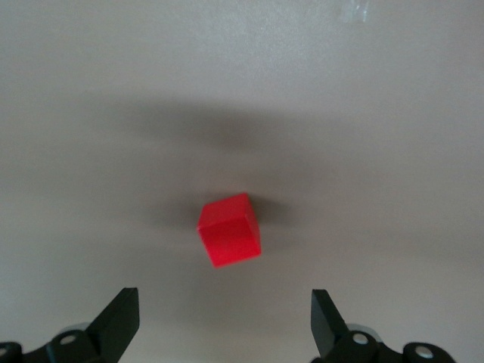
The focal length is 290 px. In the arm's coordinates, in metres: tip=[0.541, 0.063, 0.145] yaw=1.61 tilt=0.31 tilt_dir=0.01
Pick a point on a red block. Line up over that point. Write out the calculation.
Red block: pixel (228, 227)
Spot straight below the gripper: (235, 186)
Offset right in the picture ≈ -0.006 m
Offset up in the picture ≈ -0.020 m
Picture right, in the arm's axes = (cos(yaw), sin(yaw)) = (cos(1.61), sin(1.61)) = (-0.039, 0.999)
Picture up, in the arm's axes = (-sin(yaw), cos(yaw)) = (-0.999, -0.039)
Move = offset right × picture right + offset up × picture up = -0.006 × (-0.039, 0.999) + (-0.020) × (-0.999, -0.039) = (0.020, -0.005) m
Target = tip + move = (0.541, 0.063) + (0.020, -0.005) = (0.561, 0.058) m
Length of the move = √(0.020² + (-0.005)²) = 0.021 m
Lined up to begin with (within 0.02 m)? 0.021 ≥ 0.02, so no
